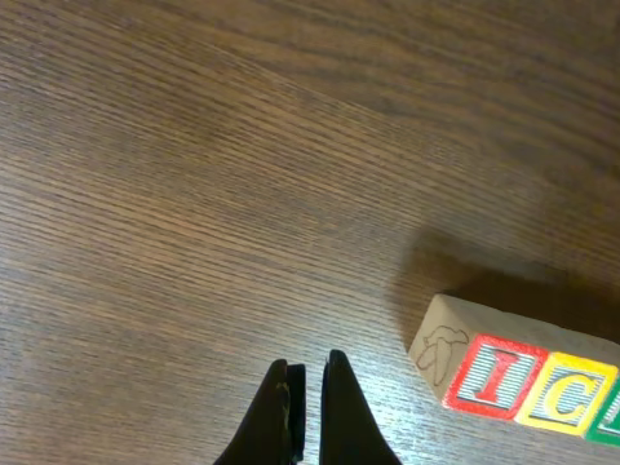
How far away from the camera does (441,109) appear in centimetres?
14.3

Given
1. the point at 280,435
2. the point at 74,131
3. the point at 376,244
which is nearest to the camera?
the point at 280,435

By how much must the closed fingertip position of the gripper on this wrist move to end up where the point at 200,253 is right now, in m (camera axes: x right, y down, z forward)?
(-0.034, -0.027, 0.049)

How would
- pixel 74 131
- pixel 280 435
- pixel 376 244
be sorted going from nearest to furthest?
1. pixel 280 435
2. pixel 74 131
3. pixel 376 244

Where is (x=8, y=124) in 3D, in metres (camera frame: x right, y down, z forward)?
(-0.091, -0.033, 0.123)

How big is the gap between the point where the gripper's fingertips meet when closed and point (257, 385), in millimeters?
74

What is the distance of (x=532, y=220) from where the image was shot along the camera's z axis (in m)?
0.16

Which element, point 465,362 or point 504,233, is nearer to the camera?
point 465,362

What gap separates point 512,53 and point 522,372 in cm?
10.7

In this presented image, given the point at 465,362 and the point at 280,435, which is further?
the point at 465,362

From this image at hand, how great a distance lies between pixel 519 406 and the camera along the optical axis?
14.7 cm

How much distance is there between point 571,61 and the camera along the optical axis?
0.479ft

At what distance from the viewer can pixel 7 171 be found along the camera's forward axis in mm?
126

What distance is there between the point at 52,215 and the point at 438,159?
0.428ft

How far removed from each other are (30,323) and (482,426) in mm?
187

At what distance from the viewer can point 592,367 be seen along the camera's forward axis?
146 mm

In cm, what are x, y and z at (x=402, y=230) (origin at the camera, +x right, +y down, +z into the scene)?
(3.3, -0.1, 15.3)

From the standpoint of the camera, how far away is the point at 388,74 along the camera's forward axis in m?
0.14

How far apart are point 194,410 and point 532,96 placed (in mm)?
169

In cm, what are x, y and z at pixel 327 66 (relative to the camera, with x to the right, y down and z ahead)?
(0.5, -5.3, 13.3)

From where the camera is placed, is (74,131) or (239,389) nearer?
(74,131)

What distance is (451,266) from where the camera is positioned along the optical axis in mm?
161

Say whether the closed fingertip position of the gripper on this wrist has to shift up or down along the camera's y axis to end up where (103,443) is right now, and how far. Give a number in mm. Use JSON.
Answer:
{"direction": "down", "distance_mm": 48}

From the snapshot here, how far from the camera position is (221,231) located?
0.469 ft

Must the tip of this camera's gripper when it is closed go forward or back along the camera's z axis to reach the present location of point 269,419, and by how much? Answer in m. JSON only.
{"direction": "back", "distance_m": 0.028}

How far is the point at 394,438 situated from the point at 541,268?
0.09 metres

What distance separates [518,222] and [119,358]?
156 millimetres
